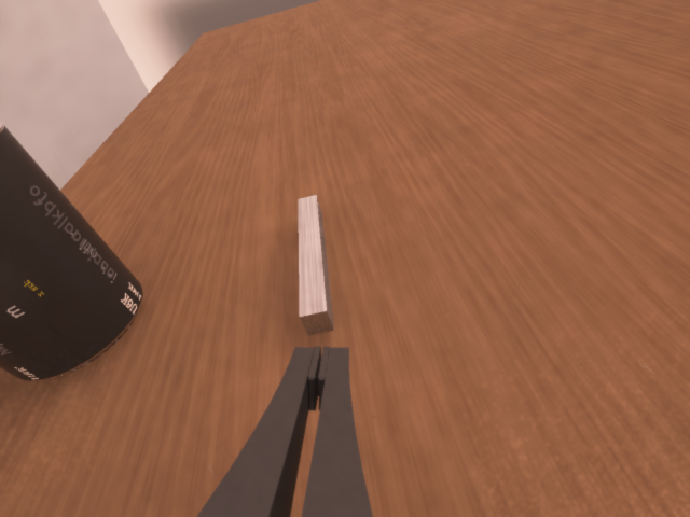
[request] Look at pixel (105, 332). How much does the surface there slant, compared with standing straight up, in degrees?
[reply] Approximately 0 deg
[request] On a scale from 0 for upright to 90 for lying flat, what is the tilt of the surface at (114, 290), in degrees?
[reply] Approximately 0 deg
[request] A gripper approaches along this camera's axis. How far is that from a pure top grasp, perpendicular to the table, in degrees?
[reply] Approximately 49 deg
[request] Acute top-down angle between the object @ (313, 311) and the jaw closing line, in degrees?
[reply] Approximately 82 deg
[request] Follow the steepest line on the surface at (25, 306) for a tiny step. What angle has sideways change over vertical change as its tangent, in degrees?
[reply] Approximately 0 deg
